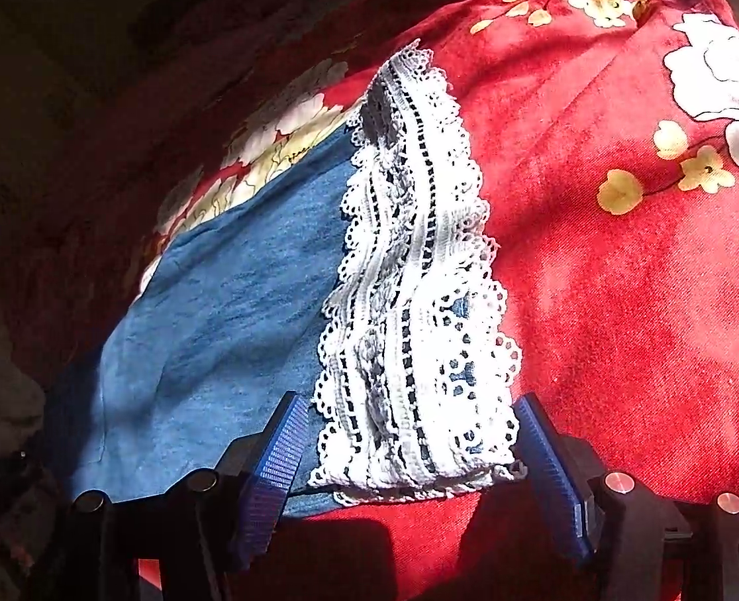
From the camera, how far is the spot at (x=332, y=250)? -> 185 mm
Depth estimate for the spot at (x=614, y=290), please. -> 102 mm
Need depth of the spot at (x=75, y=331) from the camera. -> 683 mm
how far the spot at (x=332, y=250) from the spot at (x=205, y=507) -> 133 mm
How far away does the spot at (x=512, y=594) sit from the point where this was shot? -> 83 mm
Could you check if the spot at (x=500, y=371) is closer to the camera than 200 mm? (yes/no) -> yes
How far does the spot at (x=512, y=594) sit from the spot at (x=500, y=371)? -> 63 mm
